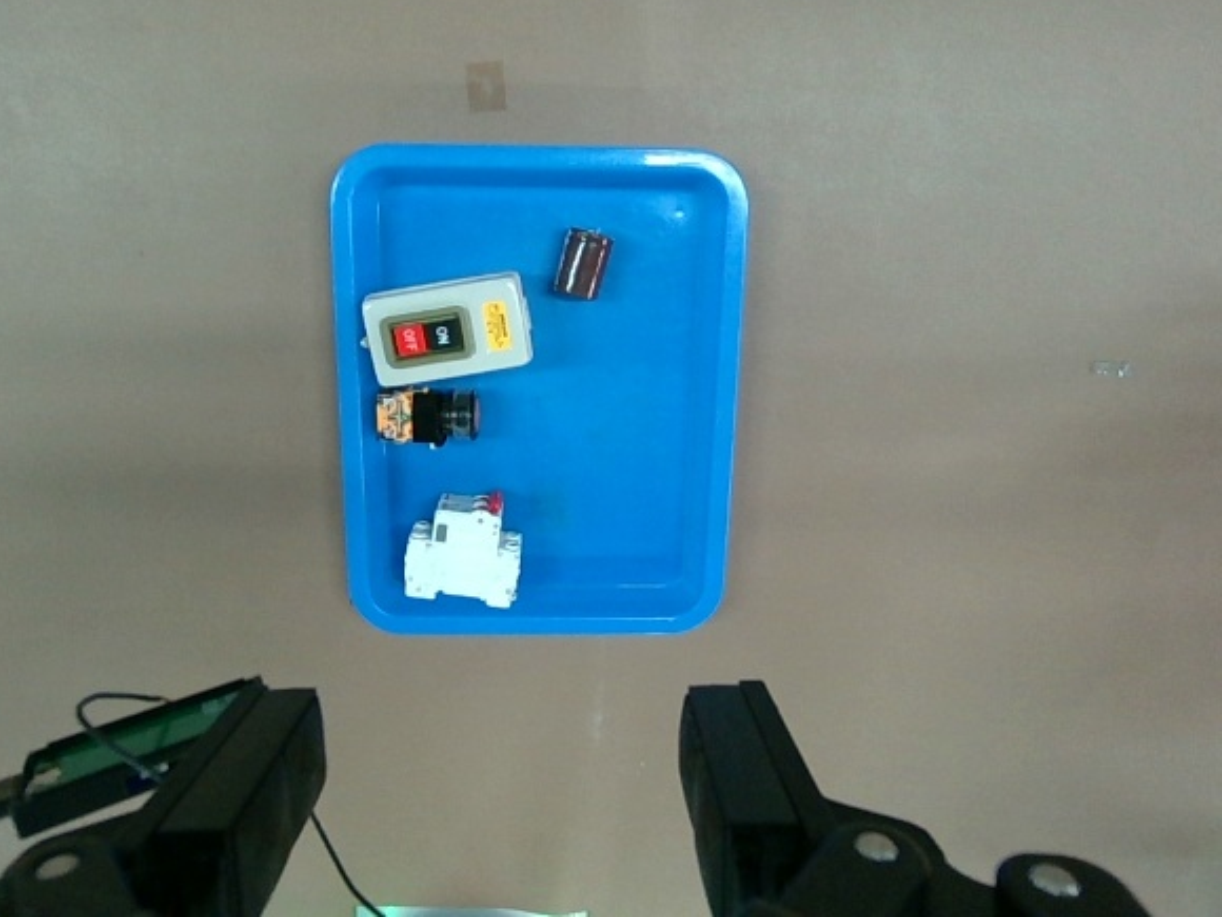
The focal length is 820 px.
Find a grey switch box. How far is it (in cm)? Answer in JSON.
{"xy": [449, 325], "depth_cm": 49.9}
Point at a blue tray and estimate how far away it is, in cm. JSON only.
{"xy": [708, 433], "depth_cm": 56.3}
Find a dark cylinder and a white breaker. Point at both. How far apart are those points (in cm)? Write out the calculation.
Dark cylinder: at (588, 264), depth ≈ 52.4 cm
White breaker: at (462, 553), depth ≈ 55.6 cm
Difference in the image plane ≈ 20.8 cm
Depth difference = 55.6 − 52.4 = 3.2 cm
Total distance = √(difference in the image plane² + depth difference²) = √(20.8² + 3.2²) = 21.0 cm
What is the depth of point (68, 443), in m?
0.571
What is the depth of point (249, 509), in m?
0.586
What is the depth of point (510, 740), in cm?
63.7
